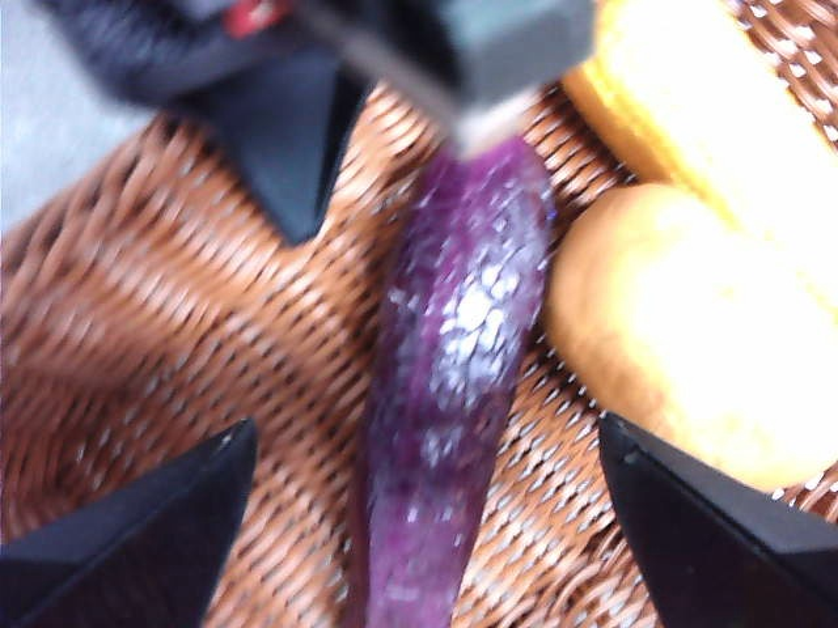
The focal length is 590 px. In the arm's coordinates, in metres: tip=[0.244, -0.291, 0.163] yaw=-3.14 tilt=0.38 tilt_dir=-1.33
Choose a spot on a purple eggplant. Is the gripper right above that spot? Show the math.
Purple eggplant: pixel (461, 304)
Where the gripper would land: (428, 435)
Gap right in the image ≈ 0.008 m
Gap up in the image ≈ 0.029 m
Image right, in the arm's axes = (cos(yaw), sin(yaw)) = (cos(-3.14), sin(-3.14)) = (-1.000, -0.002)
Image up, in the arm's axes = (-sin(yaw), cos(yaw)) = (0.002, -1.000)
Move = gap right · image right + gap up · image up = 0.008 · (-1.000, -0.002) + 0.029 · (0.002, -1.000) = (-0.008, -0.029) m
New position = tip + move = (0.244, -0.291) + (-0.008, -0.029) = (0.236, -0.320) m
Distance to move = √((-0.008)² + (-0.029)²) = 0.030 m
Lined up (within 0.02 m)? 0.030 ≥ 0.02, so no
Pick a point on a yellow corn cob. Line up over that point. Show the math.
Yellow corn cob: pixel (688, 104)
Where the gripper would land: (428, 435)
Gap right in the image ≈ 0.063 m
Gap up in the image ≈ 0.079 m
Image right, in the arm's axes = (cos(yaw), sin(yaw)) = (cos(-3.14), sin(-3.14)) = (-1.000, -0.002)
Image up, in the arm's axes = (-sin(yaw), cos(yaw)) = (0.002, -1.000)
Move = gap right · image right + gap up · image up = 0.063 · (-1.000, -0.002) + 0.079 · (0.002, -1.000) = (-0.063, -0.079) m
New position = tip + move = (0.244, -0.291) + (-0.063, -0.079) = (0.181, -0.370) m
Distance to move = √((-0.063)² + (-0.079)²) = 0.101 m
Lined up before moving (within 0.02 m)? 0.101 ≥ 0.02, so no
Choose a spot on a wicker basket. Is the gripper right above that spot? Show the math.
Wicker basket: pixel (164, 321)
Where the gripper would land: (428, 435)
Gap right in the image ≈ -0.073 m
Gap up in the image ≈ 0.025 m
Image right, in the arm's axes = (cos(yaw), sin(yaw)) = (cos(-3.14), sin(-3.14)) = (-1.000, -0.002)
Image up, in the arm's axes = (-sin(yaw), cos(yaw)) = (0.002, -1.000)
Move = gap right · image right + gap up · image up = -0.073 · (-1.000, -0.002) + 0.025 · (0.002, -1.000) = (0.073, -0.025) m
New position = tip + move = (0.244, -0.291) + (0.073, -0.025) = (0.317, -0.316) m
Distance to move = √(0.073² + (-0.025)²) = 0.077 m
Lined up (within 0.02 m)? 0.077 ≥ 0.02, so no
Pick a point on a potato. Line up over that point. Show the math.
Potato: pixel (690, 332)
Where the gripper would land: (428, 435)
Gap right in the image ≈ 0.057 m
Gap up in the image ≈ 0.023 m
Image right, in the arm's axes = (cos(yaw), sin(yaw)) = (cos(-3.14), sin(-3.14)) = (-1.000, -0.002)
Image up, in the arm's axes = (-sin(yaw), cos(yaw)) = (0.002, -1.000)
Move = gap right · image right + gap up · image up = 0.057 · (-1.000, -0.002) + 0.023 · (0.002, -1.000) = (-0.057, -0.023) m
New position = tip + move = (0.244, -0.291) + (-0.057, -0.023) = (0.187, -0.314) m
Distance to move = √((-0.057)² + (-0.023)²) = 0.061 m
Lined up before moving (within 0.02 m)? 0.061 ≥ 0.02, so no
